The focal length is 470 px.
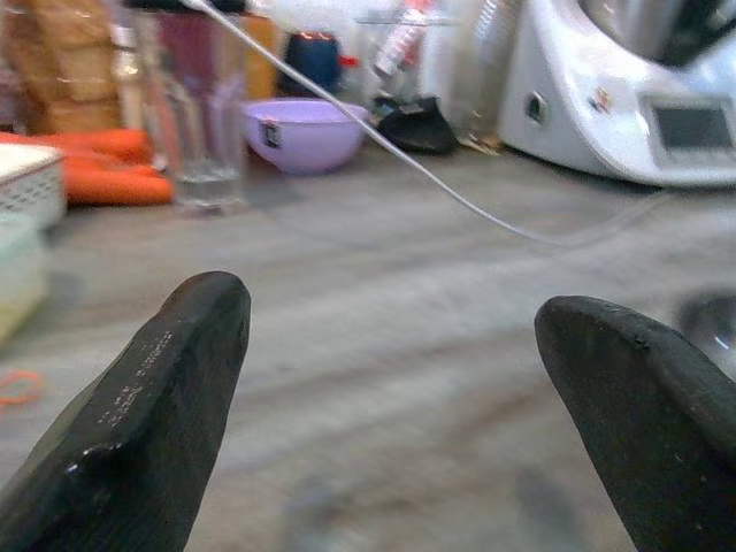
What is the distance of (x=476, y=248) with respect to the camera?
0.354m

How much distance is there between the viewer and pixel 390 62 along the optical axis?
1.987ft

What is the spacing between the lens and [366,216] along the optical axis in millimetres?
404

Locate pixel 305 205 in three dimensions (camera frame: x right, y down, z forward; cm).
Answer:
(-6.1, -6.4, 42.2)

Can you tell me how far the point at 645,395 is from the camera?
70 millimetres

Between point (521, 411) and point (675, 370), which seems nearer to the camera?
point (675, 370)

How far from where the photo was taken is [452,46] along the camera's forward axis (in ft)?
2.021

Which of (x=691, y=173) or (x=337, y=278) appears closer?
(x=337, y=278)

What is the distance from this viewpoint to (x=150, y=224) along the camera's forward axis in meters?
0.368

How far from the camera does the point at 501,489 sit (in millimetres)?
168

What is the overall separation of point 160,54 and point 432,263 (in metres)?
0.232

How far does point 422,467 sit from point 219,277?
11.8cm

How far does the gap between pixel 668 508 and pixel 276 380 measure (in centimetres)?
17.1

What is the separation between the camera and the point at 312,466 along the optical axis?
173mm

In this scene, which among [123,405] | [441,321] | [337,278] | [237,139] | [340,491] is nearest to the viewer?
[123,405]

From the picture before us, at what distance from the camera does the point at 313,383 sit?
0.699ft

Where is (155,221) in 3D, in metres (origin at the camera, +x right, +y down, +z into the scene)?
(-0.175, -0.044, 0.373)

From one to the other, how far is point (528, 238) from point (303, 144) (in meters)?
0.236

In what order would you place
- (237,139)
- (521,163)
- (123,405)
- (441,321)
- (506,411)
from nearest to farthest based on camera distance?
(123,405) → (506,411) → (441,321) → (237,139) → (521,163)

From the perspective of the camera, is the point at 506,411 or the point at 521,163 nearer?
the point at 506,411

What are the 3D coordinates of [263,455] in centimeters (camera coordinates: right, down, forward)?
(-4.1, 6.8, 17.6)

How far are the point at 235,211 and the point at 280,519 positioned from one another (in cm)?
29.5

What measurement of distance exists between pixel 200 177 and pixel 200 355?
0.337 m
